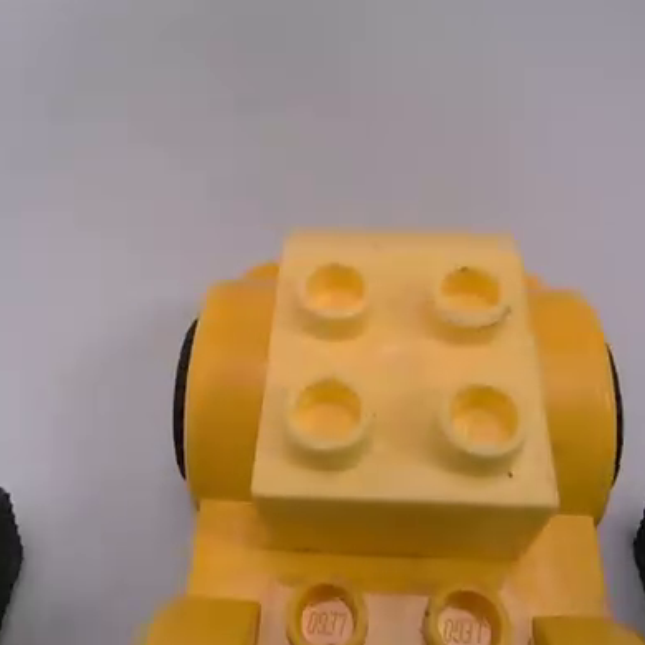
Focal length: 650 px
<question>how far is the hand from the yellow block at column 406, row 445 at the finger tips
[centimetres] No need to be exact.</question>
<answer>roughly 3 centimetres</answer>
